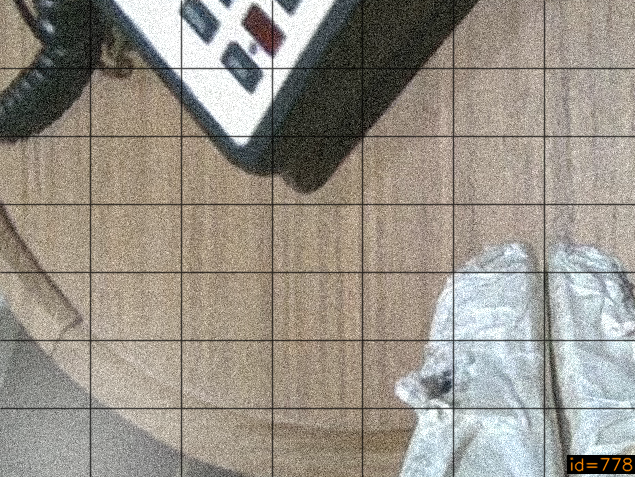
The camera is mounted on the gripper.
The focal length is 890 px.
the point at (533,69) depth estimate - 25.3 centimeters
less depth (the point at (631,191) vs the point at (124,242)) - the point at (631,191)
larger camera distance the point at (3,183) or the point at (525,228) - the point at (3,183)
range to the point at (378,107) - 28.0 centimeters
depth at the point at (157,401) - 31.3 centimeters
